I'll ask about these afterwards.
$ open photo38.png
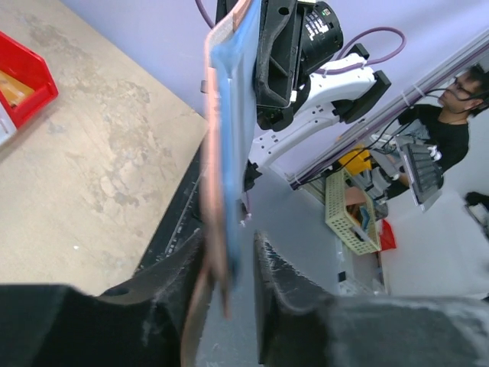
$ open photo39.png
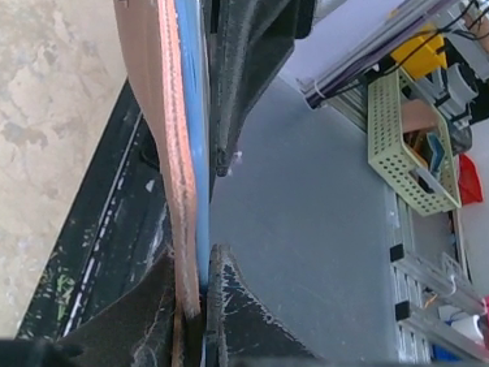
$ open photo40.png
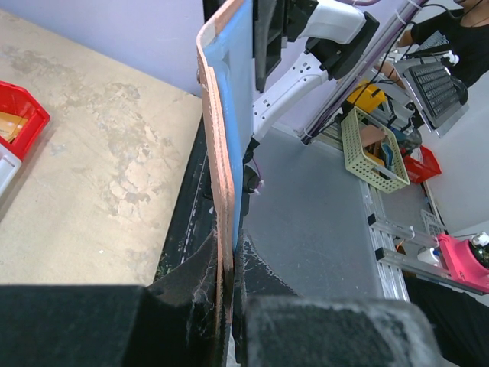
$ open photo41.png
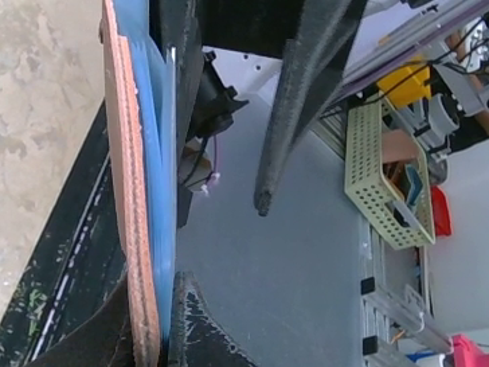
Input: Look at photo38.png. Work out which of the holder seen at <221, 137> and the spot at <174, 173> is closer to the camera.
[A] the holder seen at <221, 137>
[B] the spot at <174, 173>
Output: A
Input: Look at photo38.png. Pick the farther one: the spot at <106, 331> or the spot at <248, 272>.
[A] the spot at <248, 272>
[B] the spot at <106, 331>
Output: A
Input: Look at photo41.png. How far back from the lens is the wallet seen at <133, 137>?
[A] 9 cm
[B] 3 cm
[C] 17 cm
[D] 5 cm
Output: A
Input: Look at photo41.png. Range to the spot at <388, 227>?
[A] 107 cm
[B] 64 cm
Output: A
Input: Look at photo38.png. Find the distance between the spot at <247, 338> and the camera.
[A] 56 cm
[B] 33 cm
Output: A
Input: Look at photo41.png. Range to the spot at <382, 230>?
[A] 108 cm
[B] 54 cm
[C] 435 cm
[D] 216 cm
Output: A
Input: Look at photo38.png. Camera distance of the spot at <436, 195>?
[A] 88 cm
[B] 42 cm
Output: A
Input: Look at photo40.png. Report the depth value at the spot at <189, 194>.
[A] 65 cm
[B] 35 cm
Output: A
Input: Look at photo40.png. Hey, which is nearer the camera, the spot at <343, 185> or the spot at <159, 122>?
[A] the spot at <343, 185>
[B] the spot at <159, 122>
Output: B
